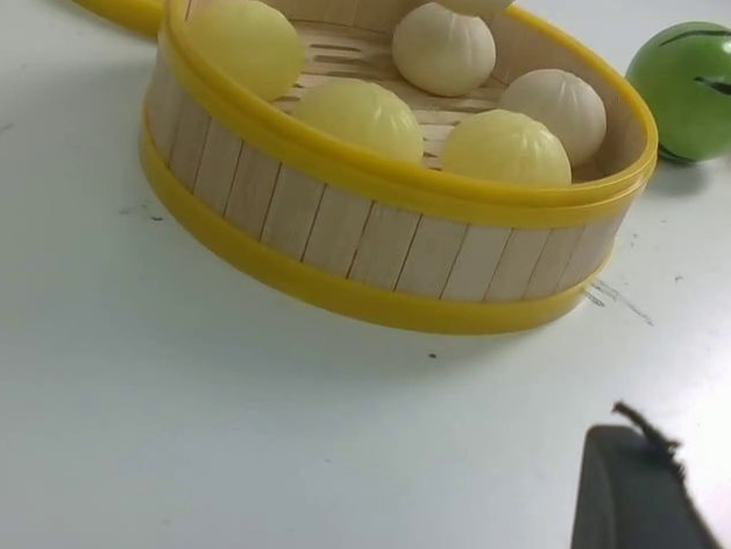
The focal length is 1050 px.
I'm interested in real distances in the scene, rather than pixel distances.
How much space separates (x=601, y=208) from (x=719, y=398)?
9.3 centimetres

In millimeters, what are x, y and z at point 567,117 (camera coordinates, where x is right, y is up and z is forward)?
(90, 70, 470)

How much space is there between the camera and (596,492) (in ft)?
0.357

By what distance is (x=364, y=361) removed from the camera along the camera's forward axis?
38.4 centimetres

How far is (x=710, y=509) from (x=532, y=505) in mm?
69

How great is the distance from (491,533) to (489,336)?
10.2cm

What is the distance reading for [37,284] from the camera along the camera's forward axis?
1.192 ft

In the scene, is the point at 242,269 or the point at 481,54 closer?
the point at 242,269

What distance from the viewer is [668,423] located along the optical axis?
1.336ft

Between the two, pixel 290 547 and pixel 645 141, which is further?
pixel 645 141

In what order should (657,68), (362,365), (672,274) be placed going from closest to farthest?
(362,365) → (672,274) → (657,68)

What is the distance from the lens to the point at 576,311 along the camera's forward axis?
1.479ft

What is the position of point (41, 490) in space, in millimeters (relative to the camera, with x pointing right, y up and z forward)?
(-91, -61, 297)

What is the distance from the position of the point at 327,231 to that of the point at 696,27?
0.291 m

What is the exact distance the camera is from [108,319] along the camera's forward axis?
36.1cm

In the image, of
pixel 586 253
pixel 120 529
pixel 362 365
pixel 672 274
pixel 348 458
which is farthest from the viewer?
pixel 672 274

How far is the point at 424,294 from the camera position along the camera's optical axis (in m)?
0.402

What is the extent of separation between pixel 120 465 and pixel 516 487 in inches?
5.15

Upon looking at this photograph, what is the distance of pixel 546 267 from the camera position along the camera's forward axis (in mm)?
414

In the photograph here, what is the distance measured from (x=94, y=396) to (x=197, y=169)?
11.1cm

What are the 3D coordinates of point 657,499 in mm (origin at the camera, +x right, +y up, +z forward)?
(27, -21, 100)

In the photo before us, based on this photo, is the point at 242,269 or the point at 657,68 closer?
the point at 242,269

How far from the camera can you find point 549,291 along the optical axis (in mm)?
427
